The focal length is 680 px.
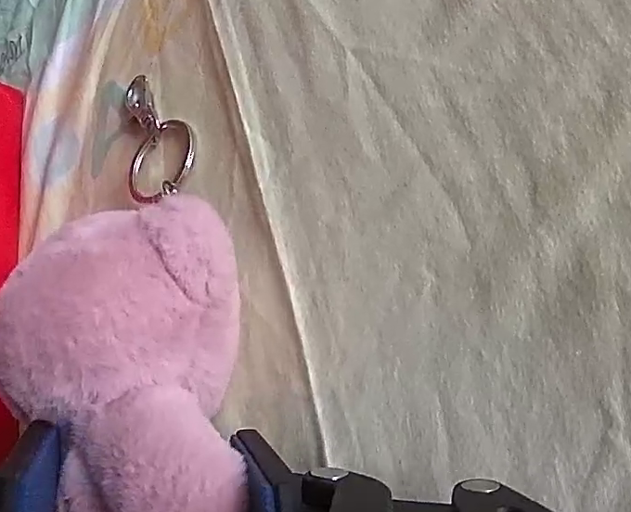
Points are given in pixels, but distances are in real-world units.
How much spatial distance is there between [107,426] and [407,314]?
6.4 centimetres

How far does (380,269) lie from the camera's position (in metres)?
0.150

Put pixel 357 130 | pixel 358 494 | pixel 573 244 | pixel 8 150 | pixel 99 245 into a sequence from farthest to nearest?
pixel 8 150
pixel 357 130
pixel 99 245
pixel 573 244
pixel 358 494

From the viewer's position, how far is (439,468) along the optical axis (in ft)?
0.423

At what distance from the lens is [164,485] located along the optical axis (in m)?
0.113

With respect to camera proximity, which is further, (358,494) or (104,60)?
(104,60)

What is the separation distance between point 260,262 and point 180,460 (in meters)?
0.070

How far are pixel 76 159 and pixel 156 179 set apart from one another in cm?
6.1

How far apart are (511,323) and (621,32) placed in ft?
0.194

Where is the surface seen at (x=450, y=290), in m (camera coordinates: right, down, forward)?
(0.027, 0.007, 0.137)

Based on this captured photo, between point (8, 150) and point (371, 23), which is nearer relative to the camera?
point (371, 23)

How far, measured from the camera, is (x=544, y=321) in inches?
4.79

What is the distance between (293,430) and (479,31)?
98 mm

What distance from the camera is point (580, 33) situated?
0.411ft

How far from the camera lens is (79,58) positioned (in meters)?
0.278

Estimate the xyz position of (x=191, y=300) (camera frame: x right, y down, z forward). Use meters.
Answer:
(-0.025, 0.009, 0.138)

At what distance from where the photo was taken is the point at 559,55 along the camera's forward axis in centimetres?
12.8

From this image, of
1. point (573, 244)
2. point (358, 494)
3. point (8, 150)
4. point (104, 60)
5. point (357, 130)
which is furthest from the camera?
point (8, 150)

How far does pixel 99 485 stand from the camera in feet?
0.384

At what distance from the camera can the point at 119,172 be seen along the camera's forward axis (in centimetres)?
23.5

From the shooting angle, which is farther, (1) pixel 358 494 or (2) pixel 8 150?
(2) pixel 8 150

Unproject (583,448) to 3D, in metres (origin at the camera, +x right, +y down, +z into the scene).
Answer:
(0.048, 0.032, 0.111)
